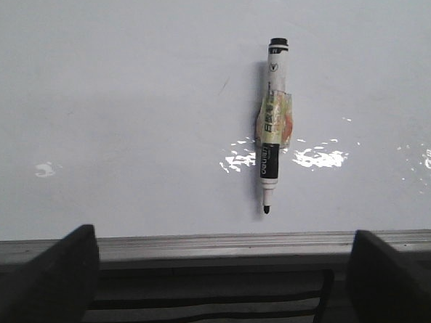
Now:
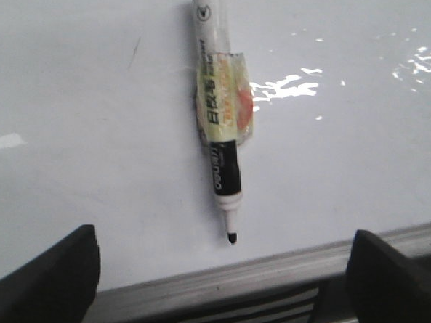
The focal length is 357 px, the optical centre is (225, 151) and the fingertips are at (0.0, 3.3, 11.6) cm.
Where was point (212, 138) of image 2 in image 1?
[265, 140]
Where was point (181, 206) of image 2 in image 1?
[234, 186]
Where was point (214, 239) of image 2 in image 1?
[252, 213]
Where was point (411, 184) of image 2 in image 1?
[394, 200]
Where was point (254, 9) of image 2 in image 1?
[302, 71]
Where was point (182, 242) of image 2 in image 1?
[230, 211]
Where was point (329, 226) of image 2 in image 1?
[332, 219]
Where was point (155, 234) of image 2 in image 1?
[214, 202]
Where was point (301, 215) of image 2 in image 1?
[314, 208]
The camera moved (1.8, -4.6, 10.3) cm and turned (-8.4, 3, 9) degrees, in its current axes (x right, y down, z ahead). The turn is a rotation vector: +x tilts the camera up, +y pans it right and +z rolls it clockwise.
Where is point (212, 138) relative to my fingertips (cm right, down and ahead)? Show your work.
In image 1: (265, 140)
Lens distortion: small
Corrected for the turn = (265, 140) rotated by (8.4, -3, -9) degrees = (240, 83)
Shift in y = 83 - 138 = -55 px
Pixels from centre = 83 - 151 = -68 px
Depth = (focal length * move down - pixels from centre * move ahead) / shift = (357 * (-4.6) - (-68) * 10.3) / (-55) = (-1642.2 - (-700.4)) / (-55) = -941.8 / (-55) = 17.1 cm
Right of the camera = (x - centre x) * depth / focal length = (212 - 225) * 17.1 / 357 = -0.6 cm
Down from the camera = (y - centre y) * depth / focal length = (138 - 151) * 17.1 / 357 = -0.6 cm
Offset = (right, down, depth) - fingertips = (-0.6, -0.6, 17.1) - (0.0, 3.3, 11.6) = (-0.6, -3.9, 5.5) cm
Between the fingers? no
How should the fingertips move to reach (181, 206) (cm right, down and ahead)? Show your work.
In image 1: (234, 186)
Lens distortion: small
Corrected for the turn = (234, 186) rotated by (8.4, -3, -9) degrees = (217, 133)
Shift in y = 133 - 206 = -73 px
Pixels from centre = 133 - 151 = -18 px
Depth = (focal length * move down - pixels from centre * move ahead) / shift = (357 * (-4.6) - (-18) * 10.3) / (-73) = (-1642.2 - (-185.4)) / (-73) = -1456.8 / (-73) = 20.0 cm
Right of the camera = (x - centre x) * depth / focal length = (181 - 225) * 20.0 / 357 = -2.5 cm
Down from the camera = (y - centre y) * depth / focal length = (206 - 151) * 20.0 / 357 = 3.1 cm
Offset = (right, down, depth) - fingertips = (-2.5, 3.1, 20.0) - (0.0, 3.3, 11.6) = (-2.5, -0.2, 8.4) cm
Between the fingers? no
